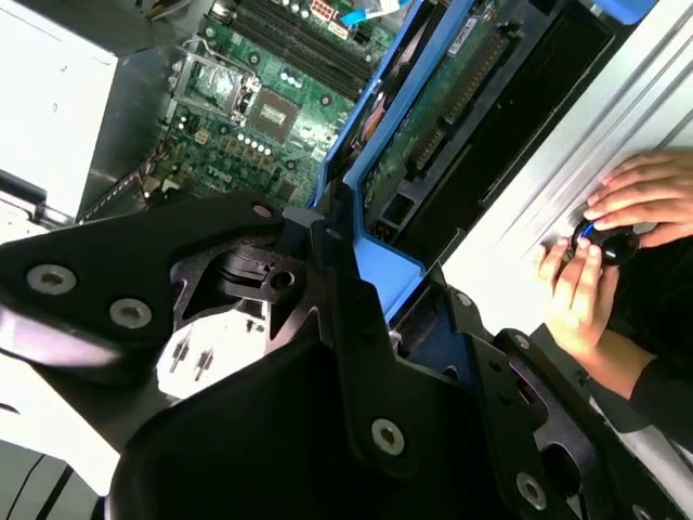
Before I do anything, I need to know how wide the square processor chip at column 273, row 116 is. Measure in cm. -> approximately 4.1 cm
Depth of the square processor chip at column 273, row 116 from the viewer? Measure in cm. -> approximately 41.4 cm
